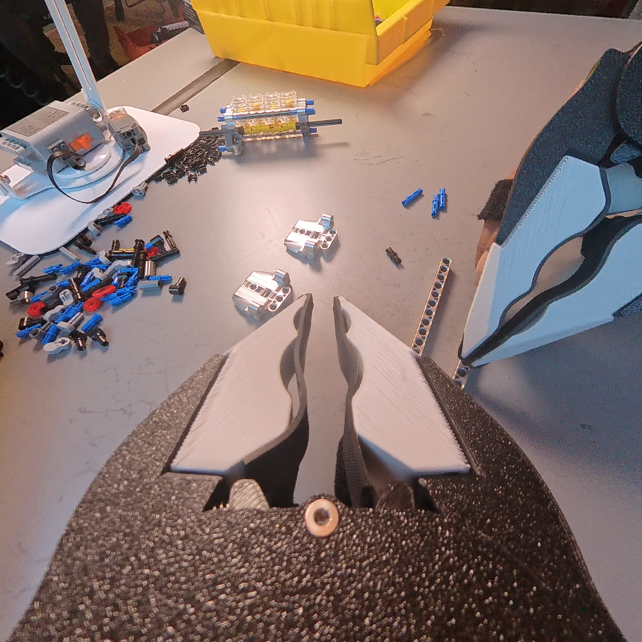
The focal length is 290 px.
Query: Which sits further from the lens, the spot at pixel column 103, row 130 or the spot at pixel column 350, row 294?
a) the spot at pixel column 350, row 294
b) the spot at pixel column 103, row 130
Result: b
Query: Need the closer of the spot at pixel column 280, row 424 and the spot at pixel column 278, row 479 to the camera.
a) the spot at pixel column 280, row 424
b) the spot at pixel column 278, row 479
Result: a
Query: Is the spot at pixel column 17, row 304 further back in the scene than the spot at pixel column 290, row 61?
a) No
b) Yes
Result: a
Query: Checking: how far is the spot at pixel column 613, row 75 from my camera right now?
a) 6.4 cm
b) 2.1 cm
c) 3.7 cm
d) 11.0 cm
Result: d
